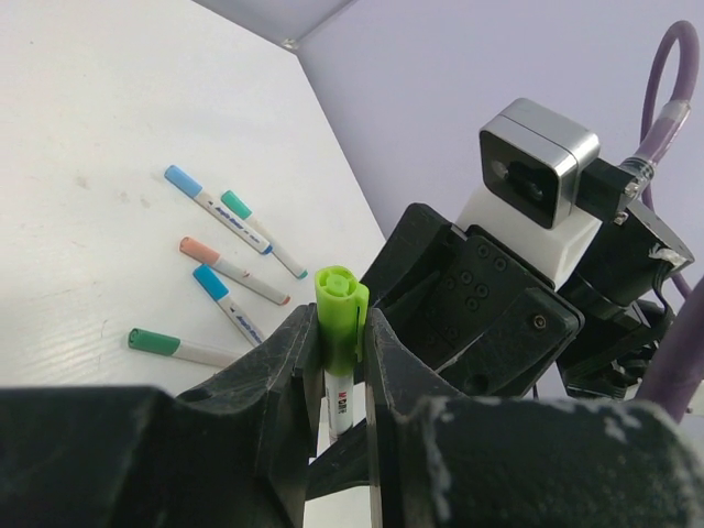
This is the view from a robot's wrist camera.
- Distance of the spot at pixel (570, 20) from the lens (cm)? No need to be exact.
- 63 cm
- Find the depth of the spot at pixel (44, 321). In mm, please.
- 234 mm
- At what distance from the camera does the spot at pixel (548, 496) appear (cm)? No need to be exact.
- 3 cm
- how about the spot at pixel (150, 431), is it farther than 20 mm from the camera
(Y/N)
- Y
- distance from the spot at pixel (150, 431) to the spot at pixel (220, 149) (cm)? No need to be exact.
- 45 cm
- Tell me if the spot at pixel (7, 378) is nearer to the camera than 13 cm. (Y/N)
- N
